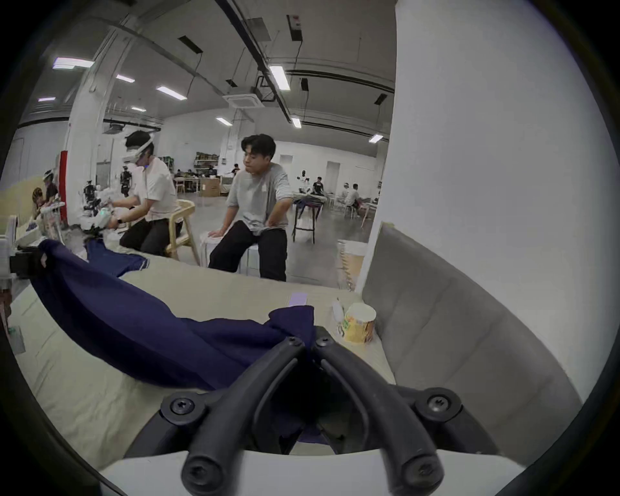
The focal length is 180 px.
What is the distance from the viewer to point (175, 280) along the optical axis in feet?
2.305

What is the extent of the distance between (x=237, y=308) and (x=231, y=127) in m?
8.631

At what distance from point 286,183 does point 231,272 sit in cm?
71.0

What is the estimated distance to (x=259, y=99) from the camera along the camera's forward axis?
13.288 feet

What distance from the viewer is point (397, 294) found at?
538 millimetres

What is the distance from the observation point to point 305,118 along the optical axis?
6712 millimetres

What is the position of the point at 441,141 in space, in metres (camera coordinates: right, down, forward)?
(0.473, -0.386, 0.476)

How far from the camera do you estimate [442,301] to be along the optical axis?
1.095ft

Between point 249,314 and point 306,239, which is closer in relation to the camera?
point 249,314

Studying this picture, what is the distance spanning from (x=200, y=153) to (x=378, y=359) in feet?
30.807

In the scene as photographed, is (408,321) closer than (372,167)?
Yes

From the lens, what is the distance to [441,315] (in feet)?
1.071

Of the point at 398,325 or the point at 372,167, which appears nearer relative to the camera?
the point at 398,325

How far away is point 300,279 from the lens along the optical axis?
1953 mm

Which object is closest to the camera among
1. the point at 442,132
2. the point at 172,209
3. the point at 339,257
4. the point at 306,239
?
the point at 442,132

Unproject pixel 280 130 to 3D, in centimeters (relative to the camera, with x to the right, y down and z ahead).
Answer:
(-126.3, -495.8, 665.0)

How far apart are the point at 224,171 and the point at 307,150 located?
3725 mm

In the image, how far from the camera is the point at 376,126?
669.0cm

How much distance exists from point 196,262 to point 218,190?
6199 millimetres

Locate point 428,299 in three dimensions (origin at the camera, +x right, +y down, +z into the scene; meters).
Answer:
(0.294, 0.126, 0.388)

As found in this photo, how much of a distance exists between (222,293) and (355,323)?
544 millimetres

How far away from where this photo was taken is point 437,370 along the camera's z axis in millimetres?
278

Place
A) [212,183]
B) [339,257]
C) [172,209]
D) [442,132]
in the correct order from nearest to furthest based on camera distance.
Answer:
[442,132] → [172,209] → [339,257] → [212,183]
